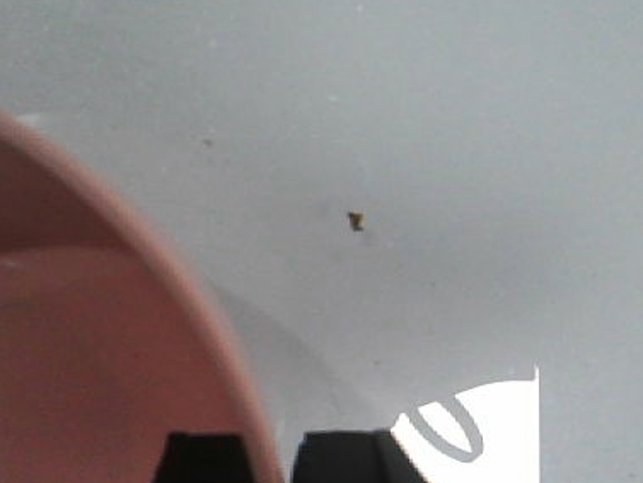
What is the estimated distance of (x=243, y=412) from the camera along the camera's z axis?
0.527 feet

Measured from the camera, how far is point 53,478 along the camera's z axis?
155 millimetres

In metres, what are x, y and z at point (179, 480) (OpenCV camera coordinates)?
(-0.016, 0.027, 0.094)

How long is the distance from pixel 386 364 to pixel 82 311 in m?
0.064

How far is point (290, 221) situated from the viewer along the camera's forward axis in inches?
6.82

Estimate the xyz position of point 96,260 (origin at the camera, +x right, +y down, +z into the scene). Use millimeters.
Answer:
(-41, 3, 152)

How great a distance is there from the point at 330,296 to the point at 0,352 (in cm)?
6.6

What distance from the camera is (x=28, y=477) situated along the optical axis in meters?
0.155

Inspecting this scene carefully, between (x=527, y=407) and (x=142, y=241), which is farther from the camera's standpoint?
(x=527, y=407)

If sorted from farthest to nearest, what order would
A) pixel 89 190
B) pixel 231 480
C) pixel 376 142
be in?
pixel 376 142 → pixel 89 190 → pixel 231 480

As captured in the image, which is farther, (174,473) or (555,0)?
(555,0)

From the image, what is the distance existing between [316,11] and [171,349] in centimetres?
7.4

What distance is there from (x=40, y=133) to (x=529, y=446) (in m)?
0.120

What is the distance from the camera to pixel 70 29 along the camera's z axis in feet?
0.556

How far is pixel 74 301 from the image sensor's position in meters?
0.153

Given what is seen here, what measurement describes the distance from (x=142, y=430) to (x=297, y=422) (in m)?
0.037

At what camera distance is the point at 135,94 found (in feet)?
0.559

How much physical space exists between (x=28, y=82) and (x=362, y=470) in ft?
0.370

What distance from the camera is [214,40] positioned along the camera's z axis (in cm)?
17.1

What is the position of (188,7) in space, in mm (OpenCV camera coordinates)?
(-27, -47, 170)

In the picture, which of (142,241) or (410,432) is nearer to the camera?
(142,241)

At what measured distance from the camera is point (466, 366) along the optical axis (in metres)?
0.181

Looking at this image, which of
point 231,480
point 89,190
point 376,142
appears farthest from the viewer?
point 376,142
